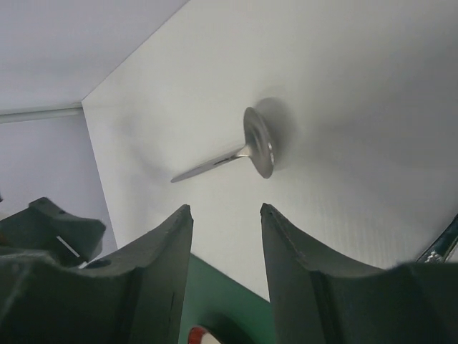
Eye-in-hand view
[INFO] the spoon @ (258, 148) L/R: Right.
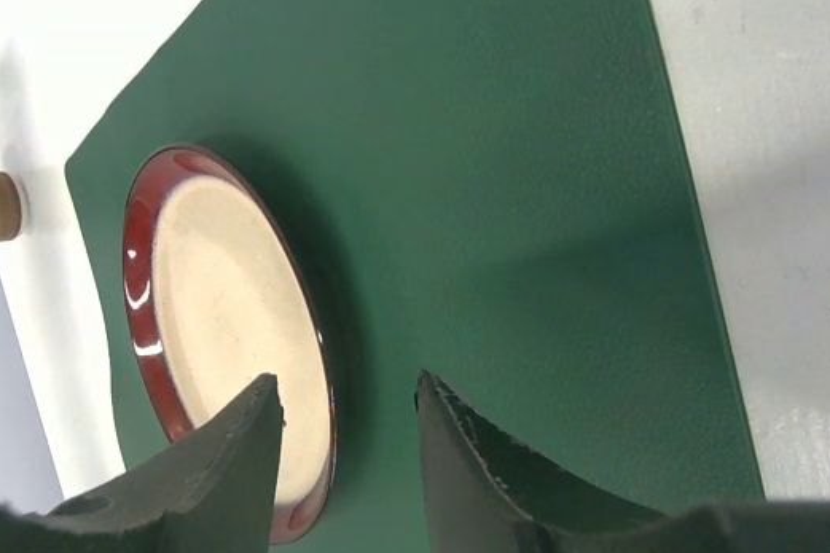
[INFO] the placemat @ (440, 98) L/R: Right.
